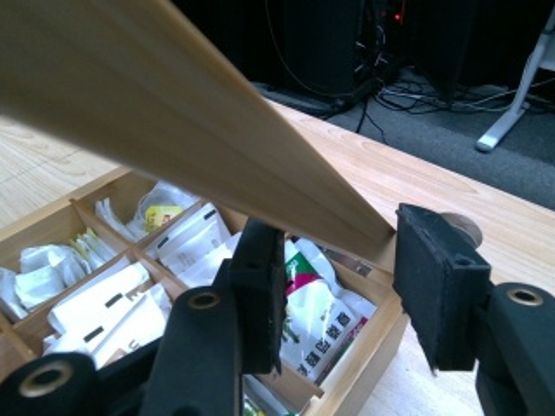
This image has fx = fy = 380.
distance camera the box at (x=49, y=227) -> 26.3 centimetres
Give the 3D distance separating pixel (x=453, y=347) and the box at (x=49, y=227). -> 26.6 centimetres
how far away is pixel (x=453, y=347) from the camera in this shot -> 7.3 centimetres
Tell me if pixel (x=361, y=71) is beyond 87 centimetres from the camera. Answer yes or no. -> yes
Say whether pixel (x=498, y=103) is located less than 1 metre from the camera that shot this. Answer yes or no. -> no
